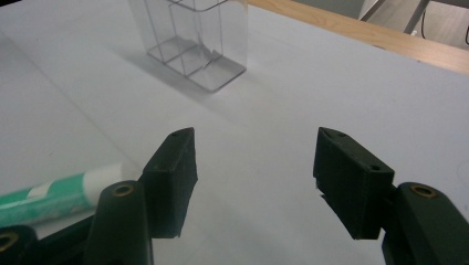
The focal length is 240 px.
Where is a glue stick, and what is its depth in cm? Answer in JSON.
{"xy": [65, 195], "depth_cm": 15.7}
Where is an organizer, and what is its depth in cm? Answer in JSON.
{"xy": [193, 30], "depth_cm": 20.7}
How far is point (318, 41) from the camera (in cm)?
31.1
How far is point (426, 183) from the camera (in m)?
0.18
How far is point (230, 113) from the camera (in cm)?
23.3
